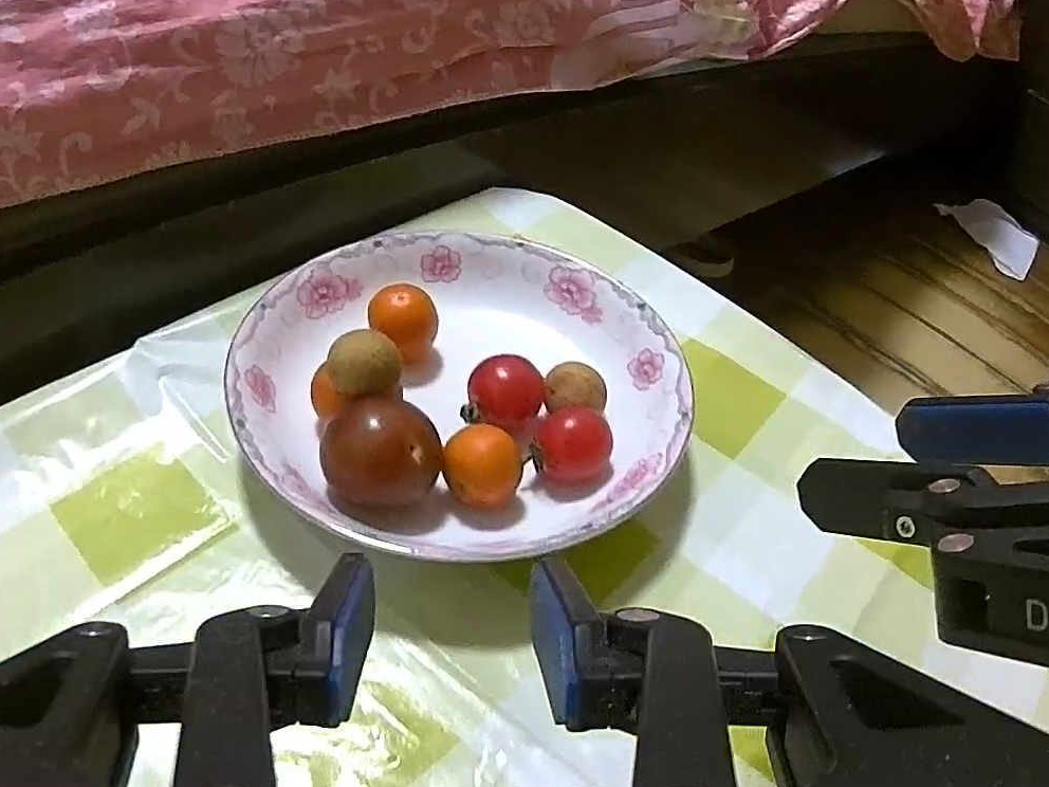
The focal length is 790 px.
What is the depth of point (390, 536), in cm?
25.2
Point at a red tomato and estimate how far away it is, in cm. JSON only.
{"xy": [572, 442], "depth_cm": 28.3}
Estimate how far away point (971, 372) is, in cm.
81.8
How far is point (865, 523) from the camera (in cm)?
16.4
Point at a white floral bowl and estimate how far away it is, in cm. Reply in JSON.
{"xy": [508, 294], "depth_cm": 36.4}
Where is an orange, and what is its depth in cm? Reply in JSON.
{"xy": [402, 309], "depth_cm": 32.2}
